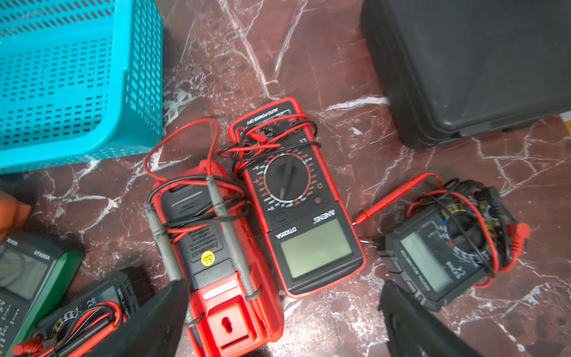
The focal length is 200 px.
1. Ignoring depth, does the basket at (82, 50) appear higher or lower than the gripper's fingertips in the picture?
higher
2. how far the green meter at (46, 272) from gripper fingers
about 29.0 centimeters
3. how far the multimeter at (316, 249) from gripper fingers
about 10.7 centimeters
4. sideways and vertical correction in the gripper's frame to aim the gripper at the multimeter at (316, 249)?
right 3.3 centimeters, down 5.9 centimeters
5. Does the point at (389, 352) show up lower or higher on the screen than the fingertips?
lower
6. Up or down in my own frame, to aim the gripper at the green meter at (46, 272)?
down
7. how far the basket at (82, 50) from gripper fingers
about 42.7 centimeters
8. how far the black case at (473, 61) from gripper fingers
about 24.4 centimeters
